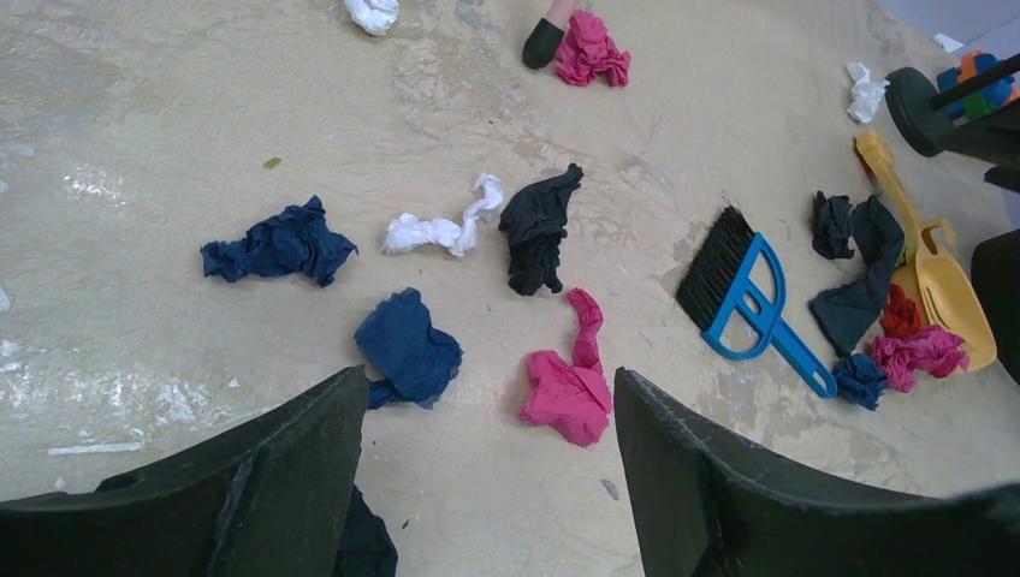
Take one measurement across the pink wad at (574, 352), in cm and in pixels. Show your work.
Actual size ~ 8.0 cm
Edge pixels: (562, 434), (584, 291)
Size in the image = sqrt((584 - 562)**2 + (434 - 291)**2) = 145 px
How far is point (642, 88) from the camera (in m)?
0.380
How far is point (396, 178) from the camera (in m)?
0.266
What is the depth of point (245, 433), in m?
0.095
